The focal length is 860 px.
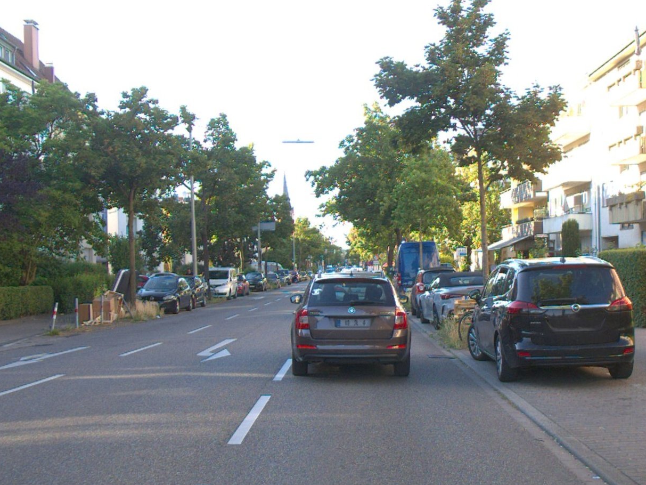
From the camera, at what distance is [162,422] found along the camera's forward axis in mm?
8631

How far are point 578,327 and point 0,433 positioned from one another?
6943mm

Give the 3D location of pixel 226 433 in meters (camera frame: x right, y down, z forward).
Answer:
(-0.90, 1.71, 8.11)

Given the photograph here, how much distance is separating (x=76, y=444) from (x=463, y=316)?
1060cm

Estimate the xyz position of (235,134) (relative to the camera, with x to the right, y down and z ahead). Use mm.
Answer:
(-4586, -5468, 46046)

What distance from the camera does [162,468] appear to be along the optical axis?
660cm

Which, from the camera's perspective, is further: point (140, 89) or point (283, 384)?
point (140, 89)

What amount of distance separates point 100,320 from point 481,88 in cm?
1623

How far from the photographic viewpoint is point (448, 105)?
18.7 meters

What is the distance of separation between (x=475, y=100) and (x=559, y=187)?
37772mm

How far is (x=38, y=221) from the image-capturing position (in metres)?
31.3

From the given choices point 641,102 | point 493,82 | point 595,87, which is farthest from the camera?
point 595,87

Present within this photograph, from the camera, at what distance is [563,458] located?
22.9ft

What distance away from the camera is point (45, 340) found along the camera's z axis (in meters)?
22.7

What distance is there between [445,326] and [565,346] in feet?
26.5

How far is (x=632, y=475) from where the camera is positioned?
6.25 m

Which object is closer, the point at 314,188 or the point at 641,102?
the point at 641,102

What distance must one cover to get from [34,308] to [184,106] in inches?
352

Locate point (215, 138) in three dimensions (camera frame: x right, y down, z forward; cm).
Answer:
(-569, -531, 4664)

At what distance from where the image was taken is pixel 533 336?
36.3ft

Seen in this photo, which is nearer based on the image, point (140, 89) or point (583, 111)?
point (140, 89)

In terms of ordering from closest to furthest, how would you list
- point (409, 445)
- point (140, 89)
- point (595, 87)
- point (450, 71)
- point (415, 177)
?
point (409, 445), point (450, 71), point (140, 89), point (415, 177), point (595, 87)

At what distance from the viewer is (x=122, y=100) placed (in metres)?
30.7
